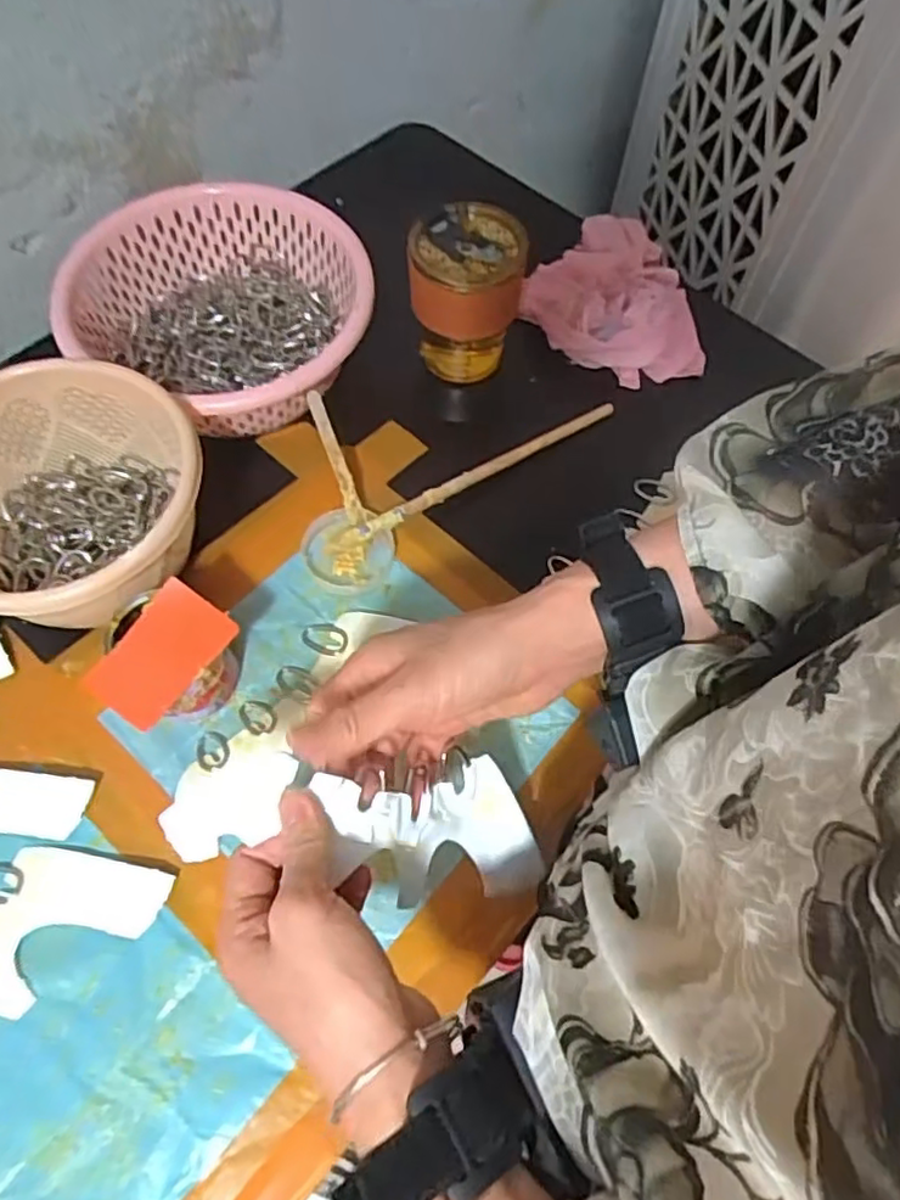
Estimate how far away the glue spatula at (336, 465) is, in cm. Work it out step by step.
Edges: (311, 390), (360, 524)
Physical span ~ 10.3 cm
Span in pixels = sqrt((360 - 311)**2 + (524 - 390)**2) = 143 px
Focal length ~ 750 px
Depth = focal length * physical span / span in pixels = 750 * 10.3 / 143 = 54.0 cm
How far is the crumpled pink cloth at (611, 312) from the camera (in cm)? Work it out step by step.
Edges: (571, 248), (700, 377)
Physical span ~ 15.5 cm
Span in pixels = sqrt((700 - 571)**2 + (377 - 248)**2) = 182 px
Depth = focal length * physical span / span in pixels = 750 * 15.5 / 182 = 63.9 cm
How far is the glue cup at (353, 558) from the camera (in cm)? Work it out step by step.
Edges: (300, 551), (395, 551)
Physical span ~ 6.9 cm
Span in pixels = 395 - 300 = 95 px
Depth = focal length * physical span / span in pixels = 750 * 6.9 / 95 = 54.5 cm
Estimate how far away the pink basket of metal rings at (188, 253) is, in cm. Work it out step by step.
Edges: (50, 308), (374, 308)
Physical span ~ 25.4 cm
Span in pixels = 374 - 50 = 324 px
Depth = focal length * physical span / span in pixels = 750 * 25.4 / 324 = 58.8 cm
